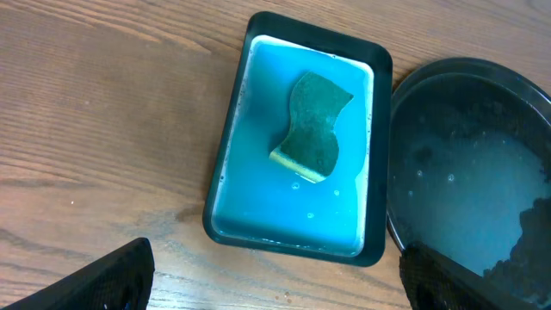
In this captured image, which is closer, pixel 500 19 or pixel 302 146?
pixel 302 146

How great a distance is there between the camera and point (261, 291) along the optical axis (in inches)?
11.34

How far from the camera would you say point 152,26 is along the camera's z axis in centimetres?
34.2

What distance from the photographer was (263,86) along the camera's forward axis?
0.34 metres

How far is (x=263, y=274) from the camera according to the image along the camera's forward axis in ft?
0.96

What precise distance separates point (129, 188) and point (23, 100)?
14.5cm

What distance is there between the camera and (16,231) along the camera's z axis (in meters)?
0.26

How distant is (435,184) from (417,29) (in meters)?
0.25

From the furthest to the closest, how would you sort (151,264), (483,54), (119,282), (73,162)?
1. (483,54)
2. (73,162)
3. (151,264)
4. (119,282)

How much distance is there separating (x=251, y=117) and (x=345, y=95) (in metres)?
0.12

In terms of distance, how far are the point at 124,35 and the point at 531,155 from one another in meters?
0.58

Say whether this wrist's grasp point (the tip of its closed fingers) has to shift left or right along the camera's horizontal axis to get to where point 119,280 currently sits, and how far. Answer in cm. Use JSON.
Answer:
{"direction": "left", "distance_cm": 4.2}

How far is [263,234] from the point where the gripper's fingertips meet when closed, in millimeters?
210

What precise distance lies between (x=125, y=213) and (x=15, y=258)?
96mm

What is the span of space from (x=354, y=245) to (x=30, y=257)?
32.0cm

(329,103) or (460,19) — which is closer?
(329,103)

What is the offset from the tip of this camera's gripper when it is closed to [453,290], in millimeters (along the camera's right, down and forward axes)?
(45, 0, -26)

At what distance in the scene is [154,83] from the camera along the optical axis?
323 millimetres

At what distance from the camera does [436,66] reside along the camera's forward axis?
403 millimetres

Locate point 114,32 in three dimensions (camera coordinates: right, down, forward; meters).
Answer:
(-0.194, -0.147, 0.330)

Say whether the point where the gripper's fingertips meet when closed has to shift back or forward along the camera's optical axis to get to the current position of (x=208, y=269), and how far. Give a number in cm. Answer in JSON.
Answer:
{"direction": "forward", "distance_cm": 18.8}

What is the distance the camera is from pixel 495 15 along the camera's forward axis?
19.03 inches

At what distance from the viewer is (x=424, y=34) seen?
436 mm

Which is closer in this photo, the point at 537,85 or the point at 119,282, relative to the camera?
the point at 119,282

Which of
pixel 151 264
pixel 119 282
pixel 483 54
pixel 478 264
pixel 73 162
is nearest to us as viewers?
pixel 119 282

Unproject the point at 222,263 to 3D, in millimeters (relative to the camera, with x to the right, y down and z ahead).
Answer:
(-57, 111, 287)

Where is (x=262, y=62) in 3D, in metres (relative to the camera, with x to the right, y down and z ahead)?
(-0.020, -0.118, 0.353)
